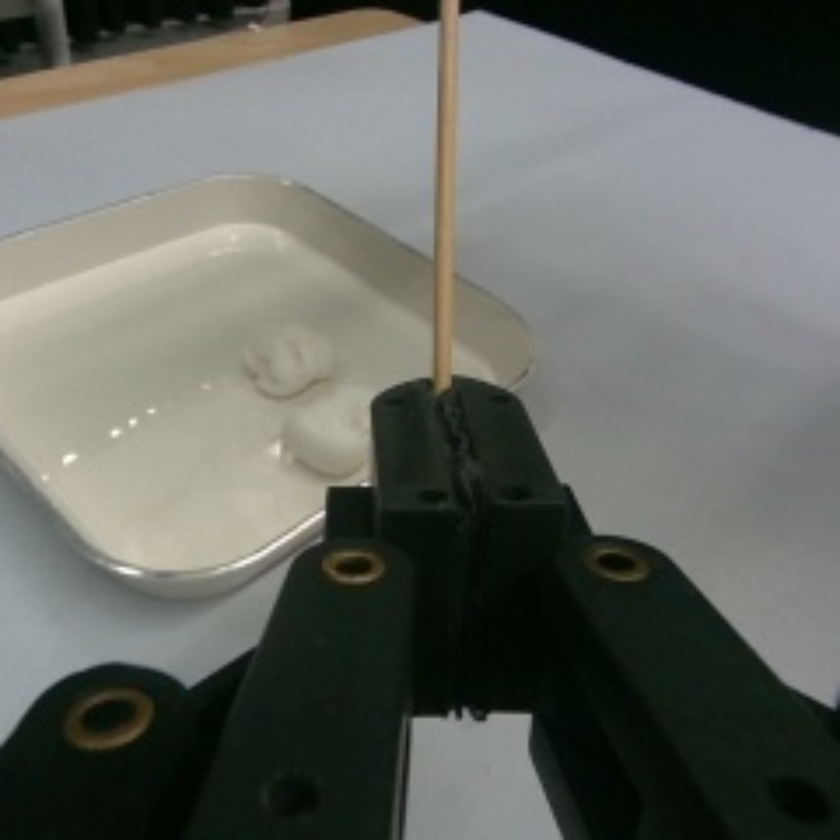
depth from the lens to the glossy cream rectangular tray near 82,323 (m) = 0.245
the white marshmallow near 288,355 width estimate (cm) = 2.6
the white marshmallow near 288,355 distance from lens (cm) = 23.1
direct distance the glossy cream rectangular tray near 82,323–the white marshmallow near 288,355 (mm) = 71
